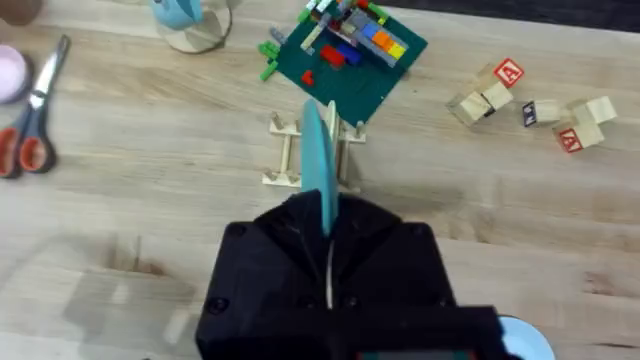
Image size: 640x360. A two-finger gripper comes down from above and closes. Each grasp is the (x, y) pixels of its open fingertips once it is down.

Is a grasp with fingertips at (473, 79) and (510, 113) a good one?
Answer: Yes

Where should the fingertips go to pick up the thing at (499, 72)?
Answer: [[472, 84], [504, 114]]

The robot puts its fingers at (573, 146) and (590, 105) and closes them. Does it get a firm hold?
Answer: No

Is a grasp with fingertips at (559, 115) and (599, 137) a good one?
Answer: Yes

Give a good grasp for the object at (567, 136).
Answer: [[568, 104], [591, 150]]

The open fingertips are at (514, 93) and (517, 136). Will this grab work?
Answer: No

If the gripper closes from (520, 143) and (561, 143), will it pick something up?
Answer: No

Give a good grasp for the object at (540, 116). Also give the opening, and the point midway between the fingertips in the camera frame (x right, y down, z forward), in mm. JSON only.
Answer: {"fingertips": [[537, 139], [538, 95]], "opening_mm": 61, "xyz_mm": [283, -77, 485]}

